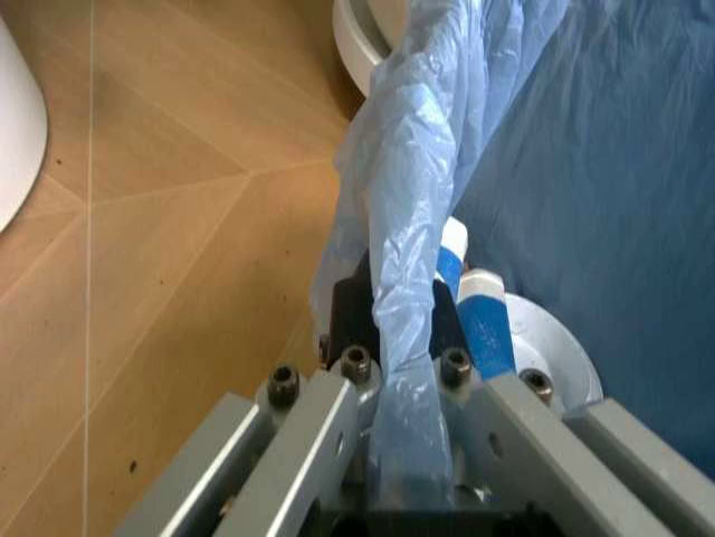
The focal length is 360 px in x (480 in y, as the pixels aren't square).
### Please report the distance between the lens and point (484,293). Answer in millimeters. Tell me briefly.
The picture puts point (484,293) at a depth of 213 mm.

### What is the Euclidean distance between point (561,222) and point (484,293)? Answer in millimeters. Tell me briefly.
distance from point (561,222) to point (484,293) is roughly 60 mm

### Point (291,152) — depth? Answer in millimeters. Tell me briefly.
The range from the camera to point (291,152) is 532 mm.

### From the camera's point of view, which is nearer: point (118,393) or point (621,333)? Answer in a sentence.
For point (118,393) versus point (621,333), closer to the camera is point (621,333).

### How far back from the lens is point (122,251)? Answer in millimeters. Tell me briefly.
The depth of point (122,251) is 440 mm.

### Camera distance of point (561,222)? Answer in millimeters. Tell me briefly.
The z-distance from the camera to point (561,222) is 220 mm.

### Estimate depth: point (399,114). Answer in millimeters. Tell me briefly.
The range from the camera to point (399,114) is 108 mm.

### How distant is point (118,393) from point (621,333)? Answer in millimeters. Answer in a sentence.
The vector from point (621,333) to point (118,393) has a length of 452 mm.

